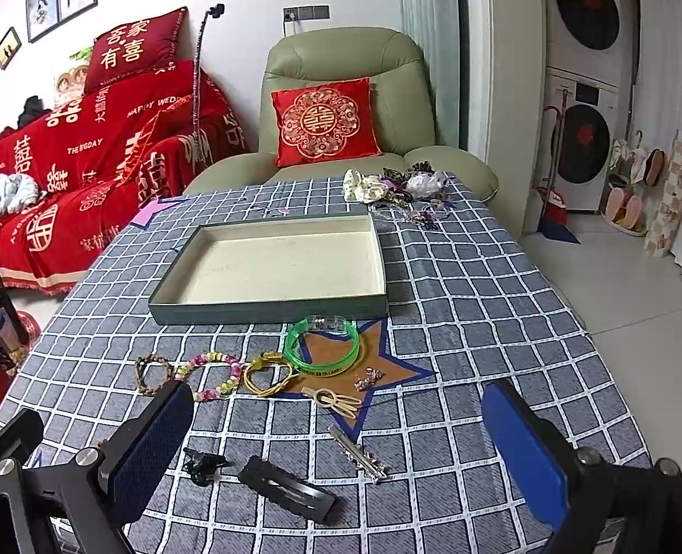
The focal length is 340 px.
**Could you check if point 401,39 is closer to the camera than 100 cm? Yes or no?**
no

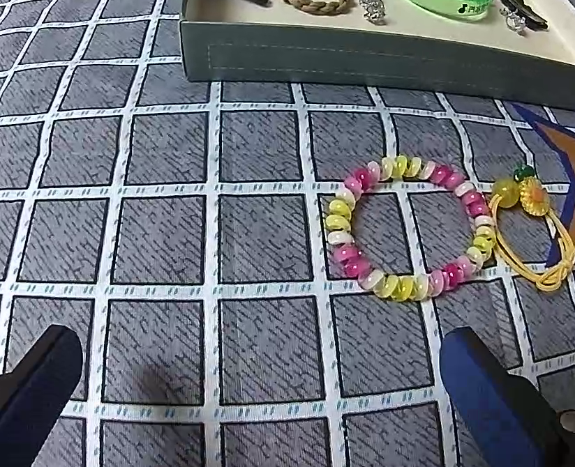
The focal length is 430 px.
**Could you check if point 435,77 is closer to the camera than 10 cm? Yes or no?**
no

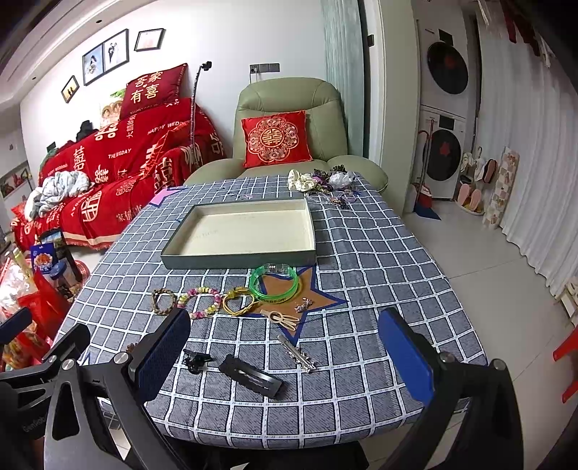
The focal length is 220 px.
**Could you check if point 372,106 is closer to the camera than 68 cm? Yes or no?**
no

